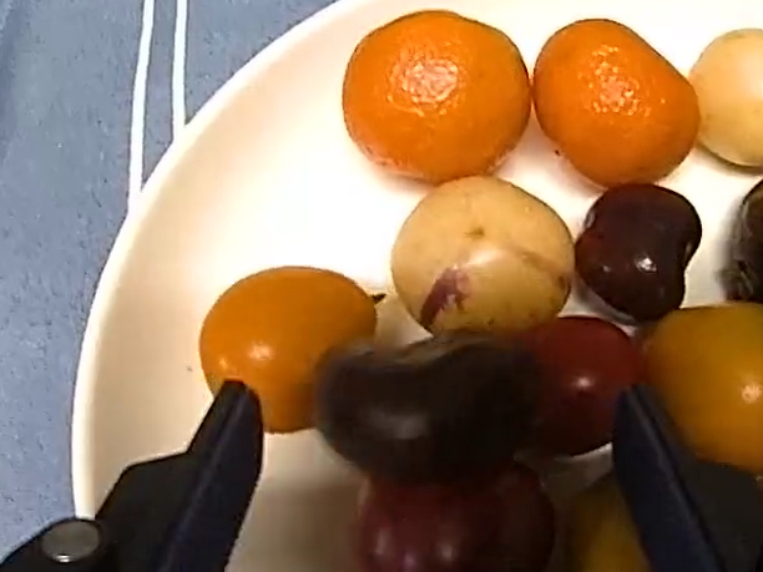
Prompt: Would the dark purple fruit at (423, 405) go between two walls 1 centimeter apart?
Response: no

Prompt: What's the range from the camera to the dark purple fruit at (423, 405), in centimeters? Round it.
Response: approx. 12 centimeters

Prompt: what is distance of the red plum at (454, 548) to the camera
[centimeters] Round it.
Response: approx. 13 centimeters

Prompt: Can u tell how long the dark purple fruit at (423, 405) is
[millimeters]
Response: approx. 38 millimeters

